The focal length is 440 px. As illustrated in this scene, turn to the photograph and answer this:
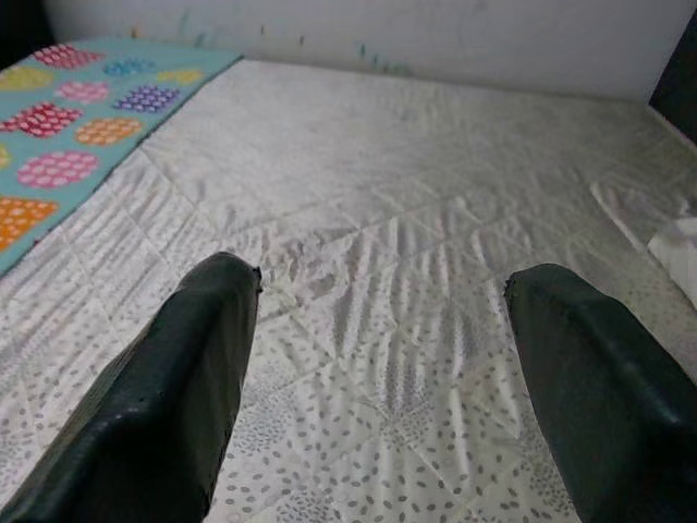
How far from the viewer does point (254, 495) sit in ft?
1.332

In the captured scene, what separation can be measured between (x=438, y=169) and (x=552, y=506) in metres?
0.638

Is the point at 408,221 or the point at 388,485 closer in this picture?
the point at 388,485

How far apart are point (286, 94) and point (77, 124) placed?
0.490m

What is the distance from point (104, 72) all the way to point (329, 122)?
63.3 cm

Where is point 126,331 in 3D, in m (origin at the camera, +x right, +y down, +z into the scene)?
(-0.270, 0.089, 0.538)

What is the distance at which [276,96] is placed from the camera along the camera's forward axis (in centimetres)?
114.1

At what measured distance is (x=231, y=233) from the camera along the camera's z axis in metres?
0.698

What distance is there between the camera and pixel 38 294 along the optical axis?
0.575m

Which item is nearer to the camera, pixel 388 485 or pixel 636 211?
pixel 388 485

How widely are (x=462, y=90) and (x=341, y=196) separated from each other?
2.265 feet

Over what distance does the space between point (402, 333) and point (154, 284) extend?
0.339m

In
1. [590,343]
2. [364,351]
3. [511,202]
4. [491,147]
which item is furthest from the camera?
[491,147]

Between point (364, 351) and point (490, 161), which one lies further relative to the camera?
point (490, 161)

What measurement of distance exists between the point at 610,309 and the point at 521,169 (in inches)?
36.80

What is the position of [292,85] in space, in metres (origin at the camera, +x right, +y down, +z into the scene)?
(-0.157, -0.471, 1.210)

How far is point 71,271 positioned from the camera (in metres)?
0.612

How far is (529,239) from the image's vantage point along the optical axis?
2.449 feet

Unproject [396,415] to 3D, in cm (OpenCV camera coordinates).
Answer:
(5.1, 16.9, 47.7)

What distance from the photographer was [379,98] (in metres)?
1.180

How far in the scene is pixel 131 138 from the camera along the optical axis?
36.10 inches

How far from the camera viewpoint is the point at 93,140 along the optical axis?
35.49 inches

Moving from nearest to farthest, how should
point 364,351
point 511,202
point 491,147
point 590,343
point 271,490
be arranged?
point 590,343 < point 271,490 < point 364,351 < point 511,202 < point 491,147
